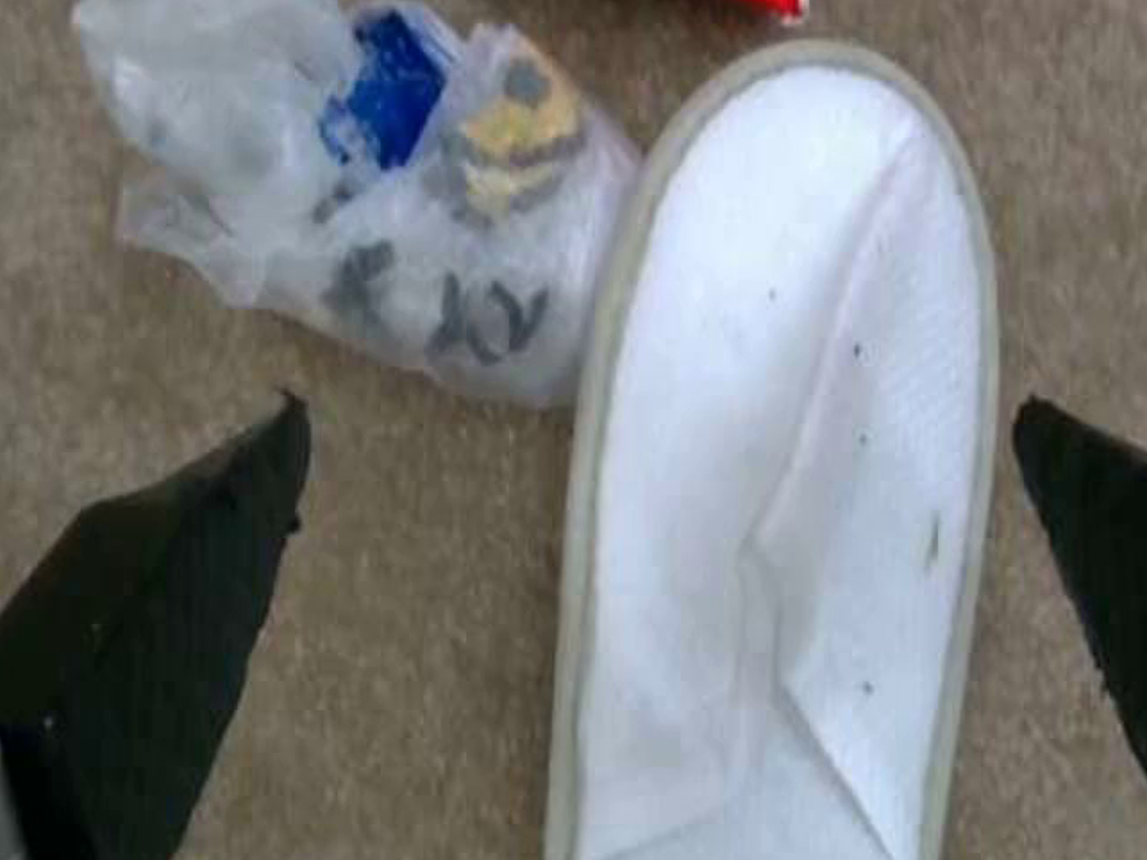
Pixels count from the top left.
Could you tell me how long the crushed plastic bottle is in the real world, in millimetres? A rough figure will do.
The true length of the crushed plastic bottle, not its pixel size, is 135mm.
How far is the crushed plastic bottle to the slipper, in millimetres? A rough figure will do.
The direct distance between the crushed plastic bottle and the slipper works out to 124mm.
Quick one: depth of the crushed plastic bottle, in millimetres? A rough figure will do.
The crushed plastic bottle appears at a camera distance of 220mm.
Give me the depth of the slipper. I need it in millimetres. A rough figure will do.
From the viewpoint of this photo, the slipper is 201mm away.
